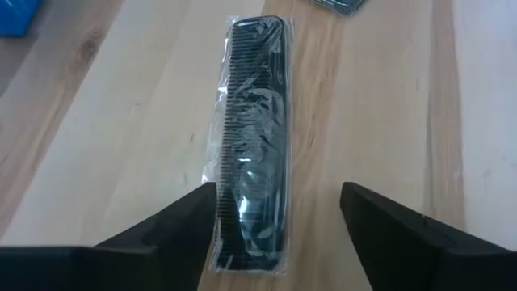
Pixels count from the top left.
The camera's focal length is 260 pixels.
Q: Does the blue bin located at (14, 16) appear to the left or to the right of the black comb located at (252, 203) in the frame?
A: Left.
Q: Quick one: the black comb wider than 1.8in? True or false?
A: False.
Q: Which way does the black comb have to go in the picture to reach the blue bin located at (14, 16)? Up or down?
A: Up.
